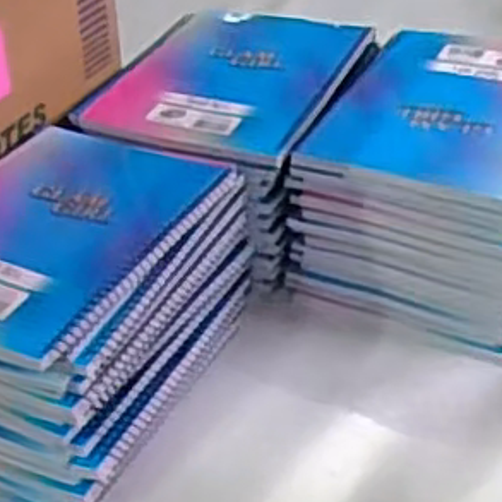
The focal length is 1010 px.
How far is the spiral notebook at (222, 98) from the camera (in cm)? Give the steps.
Edges: (70, 119), (373, 31)
Actual size ≈ 22.7 cm
Size in the image = √((373 − 70)² + (119 − 31)²) = 316 px
Distance from the camera = focal length × actual size ÷ size in the image = 1010 × 22.7 ÷ 316 = 72.6 cm
